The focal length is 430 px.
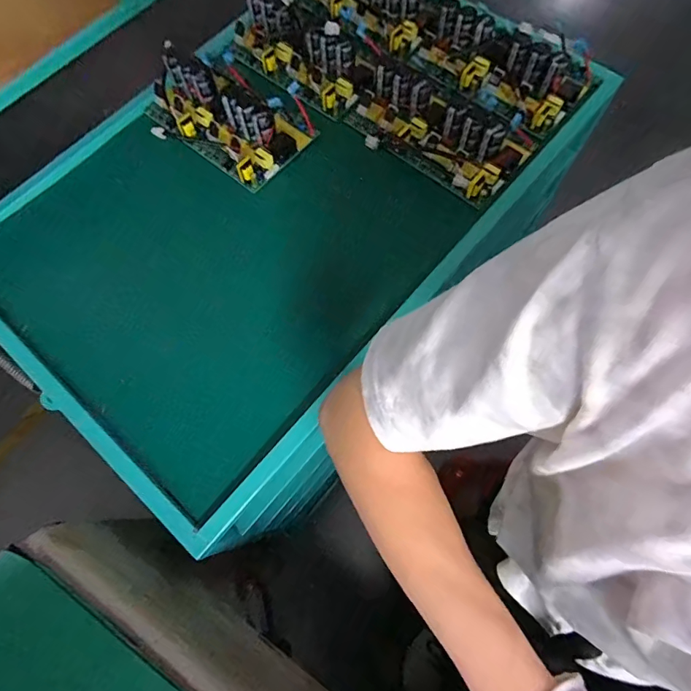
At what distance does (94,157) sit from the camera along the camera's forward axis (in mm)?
690

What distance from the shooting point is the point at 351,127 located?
649 mm

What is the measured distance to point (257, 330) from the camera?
0.606m

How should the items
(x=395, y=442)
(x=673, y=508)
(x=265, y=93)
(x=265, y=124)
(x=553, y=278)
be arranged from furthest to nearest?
(x=265, y=93) → (x=265, y=124) → (x=395, y=442) → (x=673, y=508) → (x=553, y=278)

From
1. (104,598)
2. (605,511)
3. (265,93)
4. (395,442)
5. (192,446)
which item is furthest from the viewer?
(265,93)

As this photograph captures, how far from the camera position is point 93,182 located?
70.3 centimetres

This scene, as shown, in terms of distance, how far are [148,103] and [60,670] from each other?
72.8 cm

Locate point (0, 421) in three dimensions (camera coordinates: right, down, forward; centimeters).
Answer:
(-103.9, 22.9, 127.9)

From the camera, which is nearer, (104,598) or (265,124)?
(104,598)

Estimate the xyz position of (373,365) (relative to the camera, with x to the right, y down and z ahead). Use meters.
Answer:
(0.019, 0.014, 0.294)

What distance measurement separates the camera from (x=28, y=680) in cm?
33.6

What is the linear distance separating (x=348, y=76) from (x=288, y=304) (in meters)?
0.359

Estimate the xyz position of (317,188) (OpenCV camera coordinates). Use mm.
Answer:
(-42, -228, 632)

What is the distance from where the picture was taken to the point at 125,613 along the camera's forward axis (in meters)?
0.361

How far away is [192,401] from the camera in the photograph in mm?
544

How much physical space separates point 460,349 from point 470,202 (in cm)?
42.1

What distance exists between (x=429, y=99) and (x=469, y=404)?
532mm

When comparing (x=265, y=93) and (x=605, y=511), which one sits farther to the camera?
(x=265, y=93)

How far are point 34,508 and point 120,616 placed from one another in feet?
4.153

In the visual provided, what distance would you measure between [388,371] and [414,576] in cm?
15.2

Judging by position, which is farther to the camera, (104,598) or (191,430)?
(191,430)

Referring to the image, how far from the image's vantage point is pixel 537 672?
0.925ft

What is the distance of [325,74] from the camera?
2.198 feet
